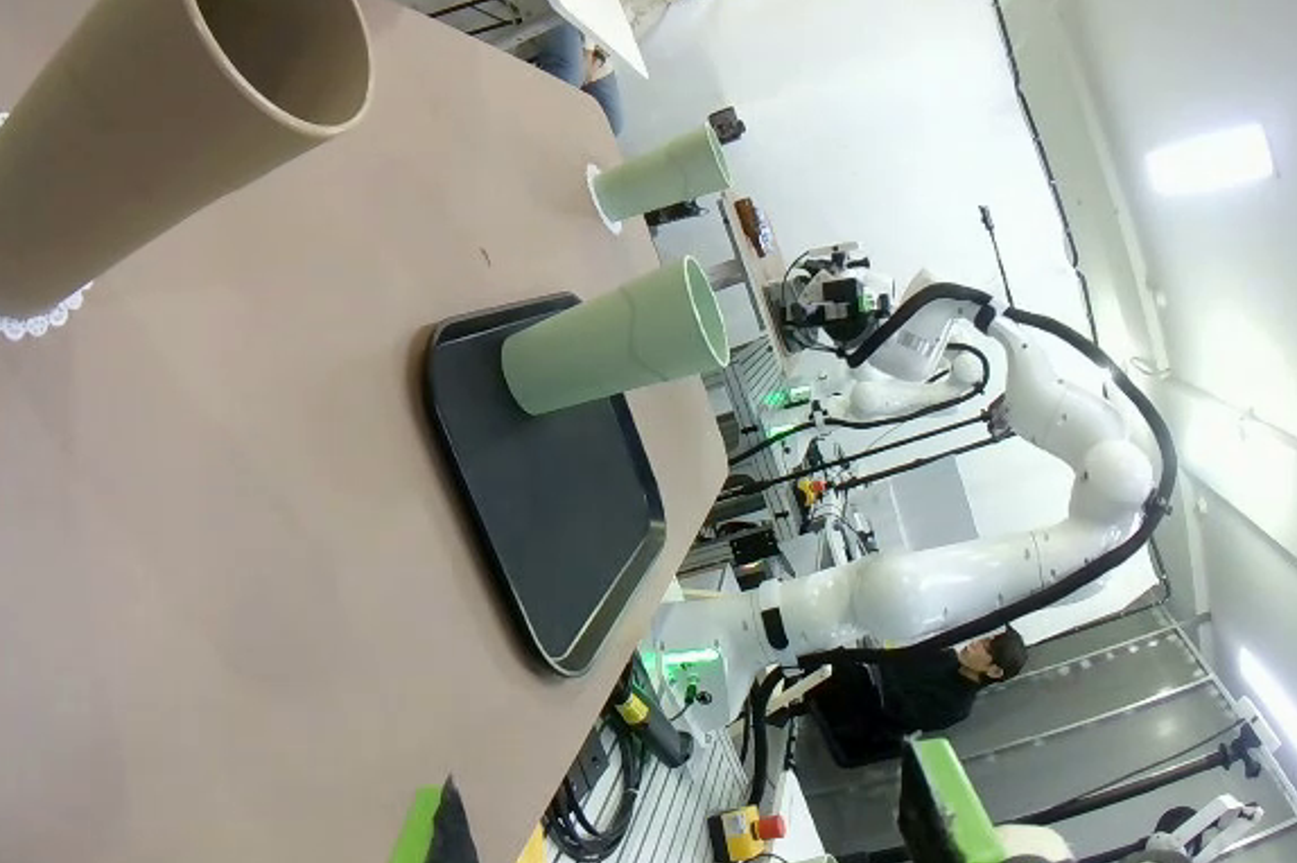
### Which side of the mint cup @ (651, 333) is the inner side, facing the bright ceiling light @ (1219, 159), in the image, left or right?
Right.

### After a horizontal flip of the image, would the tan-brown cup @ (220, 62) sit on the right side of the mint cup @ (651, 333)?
Yes.

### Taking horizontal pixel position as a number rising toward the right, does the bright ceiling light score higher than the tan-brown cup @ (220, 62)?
Yes.

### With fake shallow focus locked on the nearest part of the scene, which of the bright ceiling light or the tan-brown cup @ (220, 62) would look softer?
The bright ceiling light.

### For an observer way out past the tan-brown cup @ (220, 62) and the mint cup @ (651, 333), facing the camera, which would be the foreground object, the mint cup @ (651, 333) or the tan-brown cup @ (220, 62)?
The mint cup.

